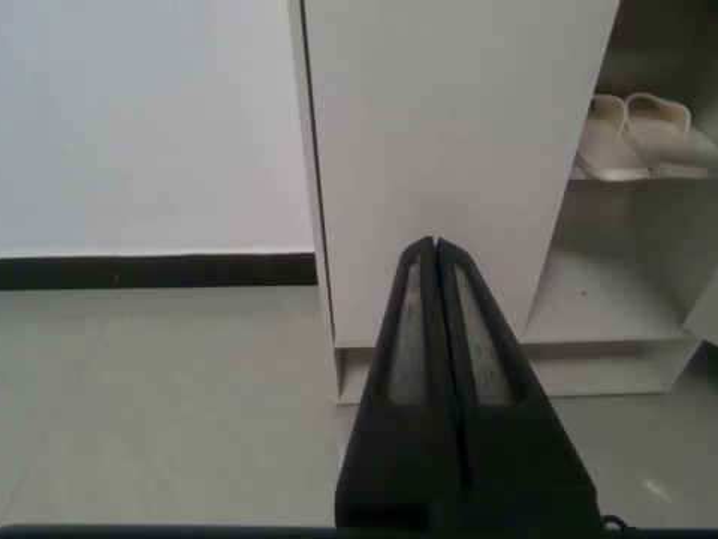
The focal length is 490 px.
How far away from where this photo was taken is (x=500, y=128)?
39.7 cm

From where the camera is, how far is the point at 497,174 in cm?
42.6

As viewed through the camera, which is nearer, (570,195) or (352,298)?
(352,298)

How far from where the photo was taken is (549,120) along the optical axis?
394 millimetres

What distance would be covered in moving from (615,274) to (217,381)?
574 mm

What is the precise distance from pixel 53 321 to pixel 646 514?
876 millimetres

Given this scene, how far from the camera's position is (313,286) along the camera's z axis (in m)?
0.825

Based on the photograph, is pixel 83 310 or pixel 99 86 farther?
pixel 83 310

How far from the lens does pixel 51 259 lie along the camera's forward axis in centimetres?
79.6

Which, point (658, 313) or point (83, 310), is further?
point (83, 310)

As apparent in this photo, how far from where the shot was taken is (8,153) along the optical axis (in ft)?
2.273

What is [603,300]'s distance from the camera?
0.626 m

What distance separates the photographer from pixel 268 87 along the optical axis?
0.626 meters

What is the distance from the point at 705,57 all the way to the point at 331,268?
0.509 meters

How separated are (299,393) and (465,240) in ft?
1.134

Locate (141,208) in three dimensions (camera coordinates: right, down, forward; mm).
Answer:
(-317, -88, 745)

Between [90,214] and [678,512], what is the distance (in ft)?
2.894

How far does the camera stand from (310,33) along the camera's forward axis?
1.143ft

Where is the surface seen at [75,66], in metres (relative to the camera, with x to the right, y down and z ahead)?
(-0.339, -0.243, 0.617)

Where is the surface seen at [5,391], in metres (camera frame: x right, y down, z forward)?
(-0.487, 0.169, 0.711)

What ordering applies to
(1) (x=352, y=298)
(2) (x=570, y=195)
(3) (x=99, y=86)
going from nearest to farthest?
1. (1) (x=352, y=298)
2. (3) (x=99, y=86)
3. (2) (x=570, y=195)

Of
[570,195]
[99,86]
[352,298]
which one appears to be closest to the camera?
[352,298]

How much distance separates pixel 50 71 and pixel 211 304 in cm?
37.4
